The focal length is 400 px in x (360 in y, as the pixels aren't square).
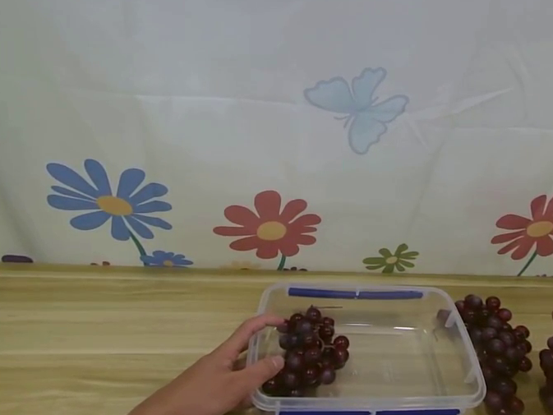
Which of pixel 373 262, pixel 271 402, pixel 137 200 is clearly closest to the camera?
pixel 271 402

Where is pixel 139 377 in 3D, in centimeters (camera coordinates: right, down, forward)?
(-15.8, 22.3, 53.7)

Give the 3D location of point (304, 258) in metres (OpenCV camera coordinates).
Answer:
(0.048, 0.091, 0.665)

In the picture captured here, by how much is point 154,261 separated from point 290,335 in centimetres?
27.2

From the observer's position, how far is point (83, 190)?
0.57 metres

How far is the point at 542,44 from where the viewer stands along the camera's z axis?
38.3 cm

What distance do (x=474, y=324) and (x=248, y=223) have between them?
35.7cm

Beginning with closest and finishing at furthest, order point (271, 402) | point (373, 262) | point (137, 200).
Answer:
point (271, 402) < point (137, 200) < point (373, 262)

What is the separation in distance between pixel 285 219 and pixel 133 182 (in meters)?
0.20

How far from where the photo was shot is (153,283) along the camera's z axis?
662mm

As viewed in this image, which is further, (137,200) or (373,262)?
(373,262)

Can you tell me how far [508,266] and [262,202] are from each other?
1.497ft

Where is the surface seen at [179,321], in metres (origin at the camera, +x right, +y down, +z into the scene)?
(-0.129, 0.173, 0.605)

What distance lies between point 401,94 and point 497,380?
1.334 feet

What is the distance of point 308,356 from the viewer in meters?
0.48

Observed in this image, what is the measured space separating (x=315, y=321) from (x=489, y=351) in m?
0.23

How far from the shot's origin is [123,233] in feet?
2.06

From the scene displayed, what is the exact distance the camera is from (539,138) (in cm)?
47.0

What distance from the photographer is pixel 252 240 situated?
616 mm

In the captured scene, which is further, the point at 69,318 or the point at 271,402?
the point at 69,318

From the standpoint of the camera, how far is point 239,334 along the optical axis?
0.47 metres

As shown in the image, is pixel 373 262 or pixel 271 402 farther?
pixel 373 262

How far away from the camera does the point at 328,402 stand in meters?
0.41
